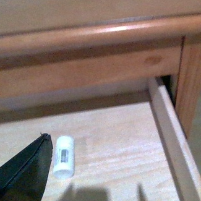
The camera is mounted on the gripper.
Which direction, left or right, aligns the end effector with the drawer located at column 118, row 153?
Left, no doubt.

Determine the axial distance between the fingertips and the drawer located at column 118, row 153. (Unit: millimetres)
Approximately 204 millimetres.

